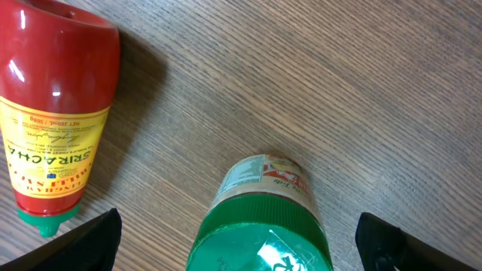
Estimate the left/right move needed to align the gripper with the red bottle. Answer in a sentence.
Taken left-right from the claw, the red bottle is located 91 millimetres to the left.
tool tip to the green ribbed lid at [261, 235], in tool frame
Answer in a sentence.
The three-part move needed to put the fingertips on the green ribbed lid at [261, 235] is 10 millimetres to the right, 8 millimetres down and 2 millimetres forward.
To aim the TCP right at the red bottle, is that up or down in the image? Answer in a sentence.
Going by the hand-eye camera, the hand must shift toward the red bottle up.
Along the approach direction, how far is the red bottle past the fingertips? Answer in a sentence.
The gripper's remaining advance to be level with the red bottle is 58 millimetres.
